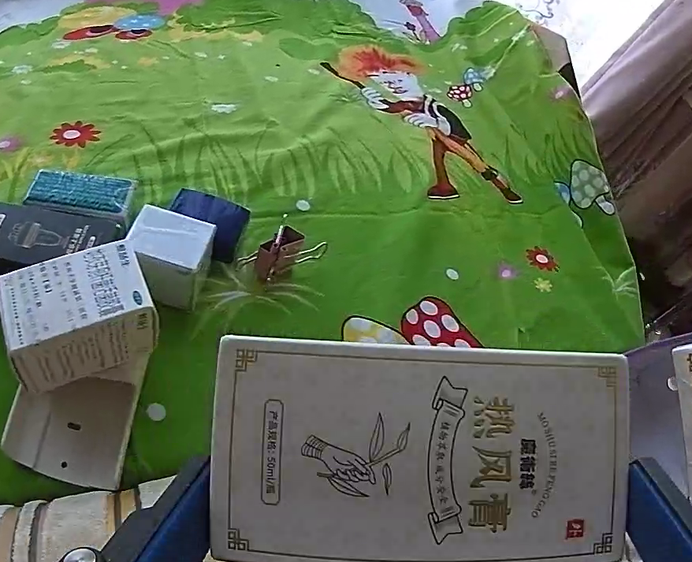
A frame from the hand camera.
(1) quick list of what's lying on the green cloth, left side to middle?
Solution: several small boxes, a dark blue item, a binder clip
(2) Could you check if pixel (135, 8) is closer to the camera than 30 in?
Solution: yes
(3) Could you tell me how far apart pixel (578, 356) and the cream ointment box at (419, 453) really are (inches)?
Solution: About 1.7 in.
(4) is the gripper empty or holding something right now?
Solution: holding something
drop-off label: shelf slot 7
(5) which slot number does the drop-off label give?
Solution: slot 7
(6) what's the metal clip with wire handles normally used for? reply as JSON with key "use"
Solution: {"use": "holding sheets of paper together"}
